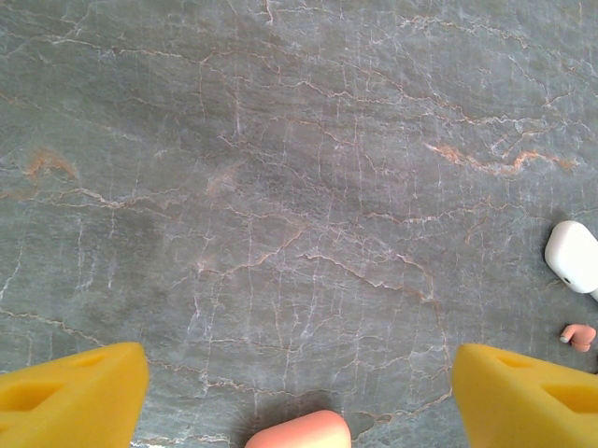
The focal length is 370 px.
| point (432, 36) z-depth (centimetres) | 25.5 |
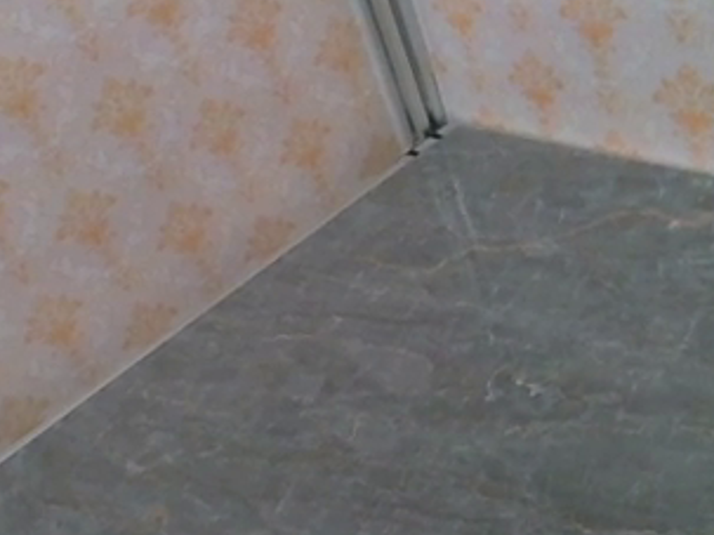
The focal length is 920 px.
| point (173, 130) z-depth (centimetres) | 79.4 |
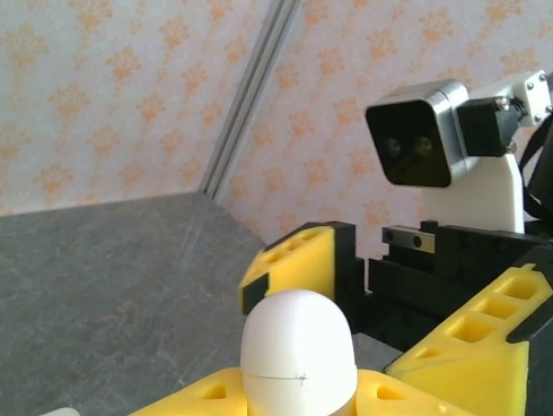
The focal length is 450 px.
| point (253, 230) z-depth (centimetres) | 93.7 |
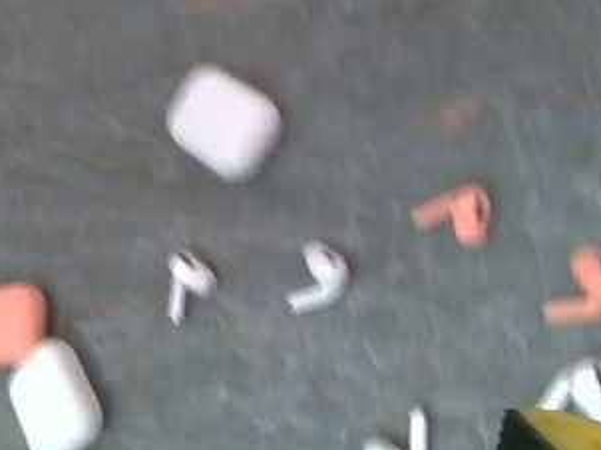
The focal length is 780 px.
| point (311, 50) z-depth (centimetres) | 38.5 |
